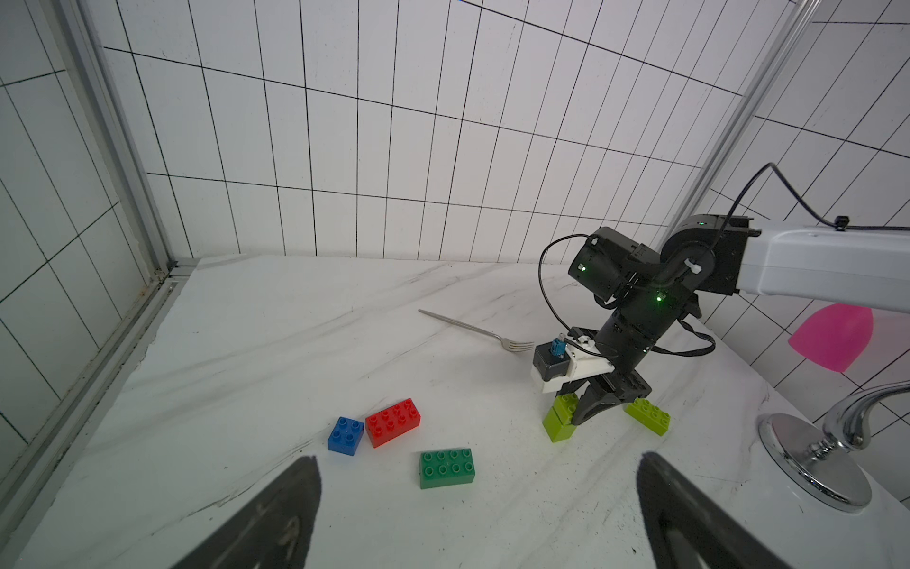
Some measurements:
The real-world length of the dark green brick at pixel (x=447, y=467) comes to approximately 6.3 cm.
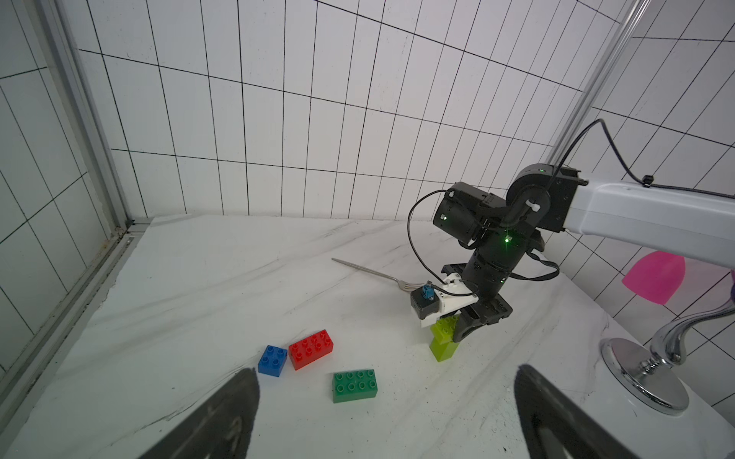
The real-world length of the dark green lego brick at pixel (x=353, y=384) comes to approximately 6.3 cm.
